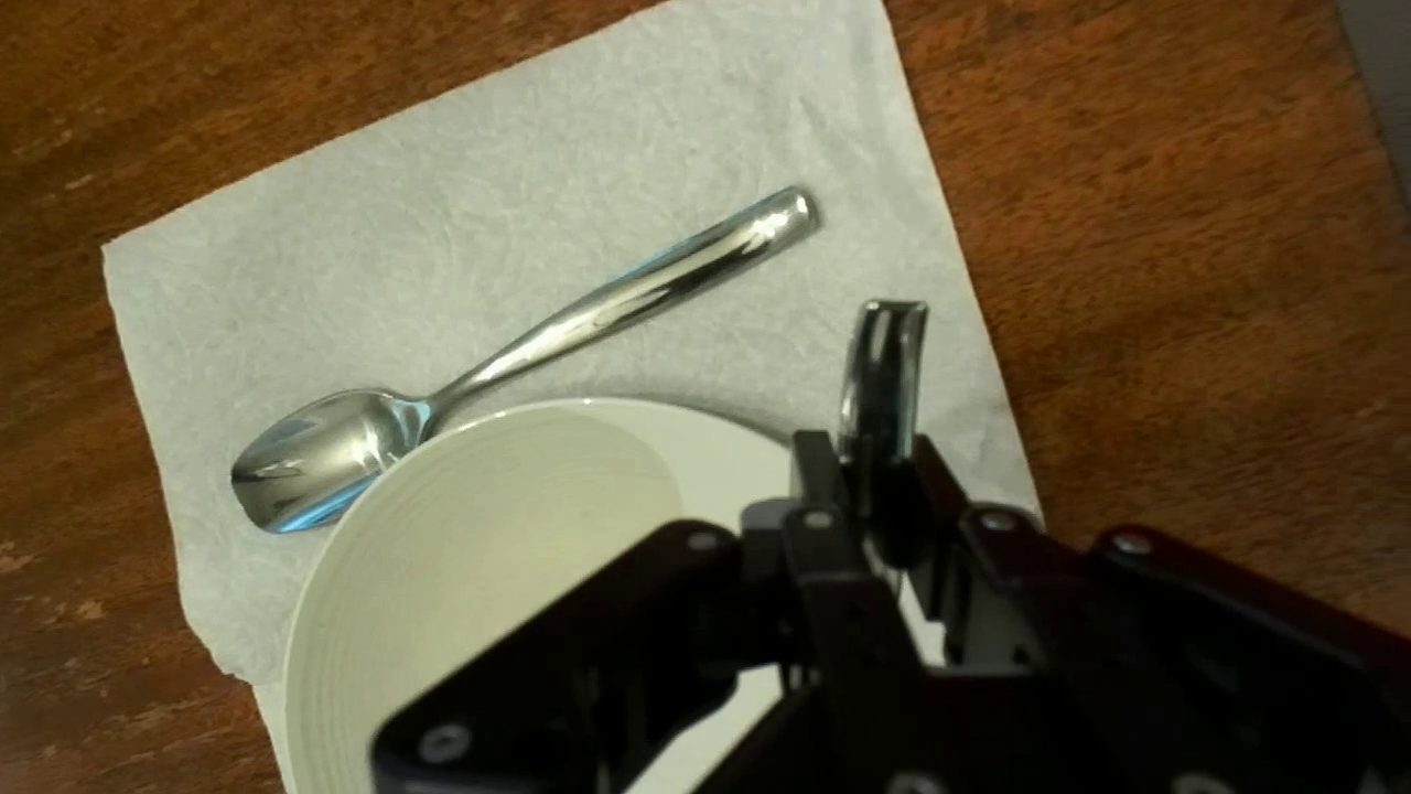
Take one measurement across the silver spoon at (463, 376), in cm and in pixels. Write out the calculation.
Actual size ≈ 18.3 cm
Opposite edges: (244, 509), (726, 218)
Apparent size = √((726 − 244)² + (509 − 218)²) = 563 px
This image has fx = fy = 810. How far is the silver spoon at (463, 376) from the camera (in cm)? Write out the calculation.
Distance from the camera = focal length × actual size / apparent size = 810 × 18.3 / 563 = 26.3 cm
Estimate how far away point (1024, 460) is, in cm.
23.9
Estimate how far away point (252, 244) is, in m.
0.279
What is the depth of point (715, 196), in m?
0.250
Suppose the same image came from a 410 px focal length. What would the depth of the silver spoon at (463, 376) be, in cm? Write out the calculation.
Distance from the camera = focal length × actual size / apparent size = 410 × 18.3 / 563 = 13.3 cm
